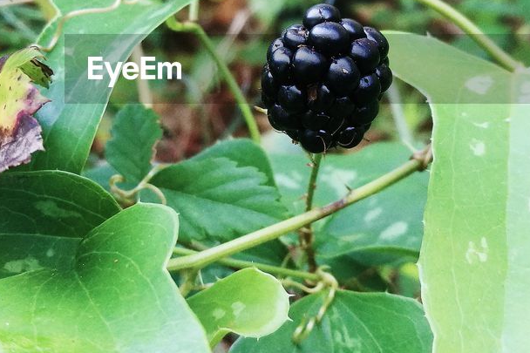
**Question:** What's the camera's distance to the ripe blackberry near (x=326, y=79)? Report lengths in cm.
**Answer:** 11.3 cm.

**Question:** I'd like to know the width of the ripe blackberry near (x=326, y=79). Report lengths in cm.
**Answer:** 1.7 cm.

